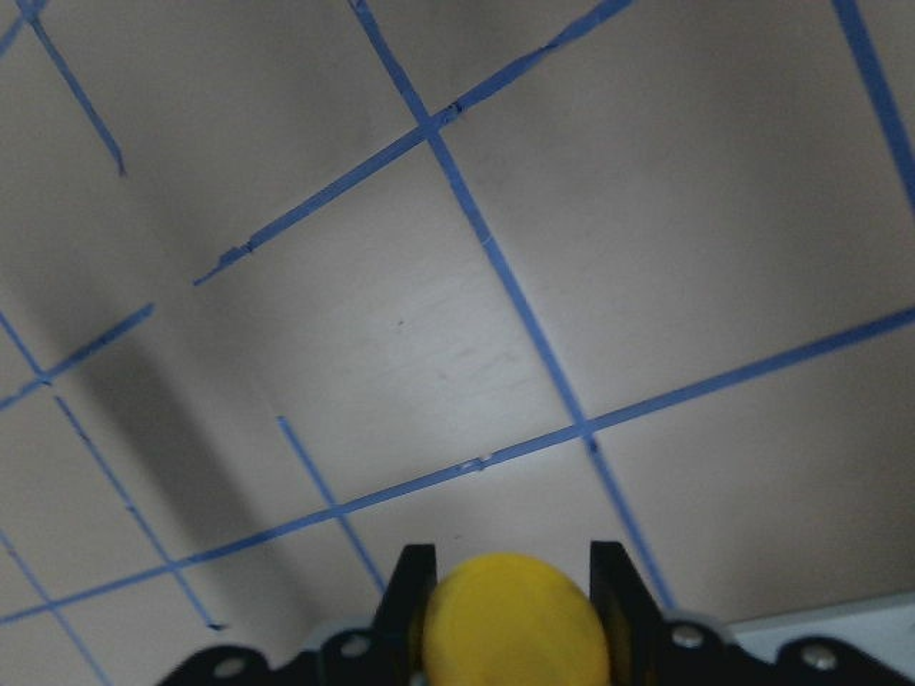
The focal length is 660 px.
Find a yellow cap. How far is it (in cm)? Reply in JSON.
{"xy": [509, 622], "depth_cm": 12.8}
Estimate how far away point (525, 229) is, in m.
0.447
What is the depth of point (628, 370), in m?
0.461
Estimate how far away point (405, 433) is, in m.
0.541
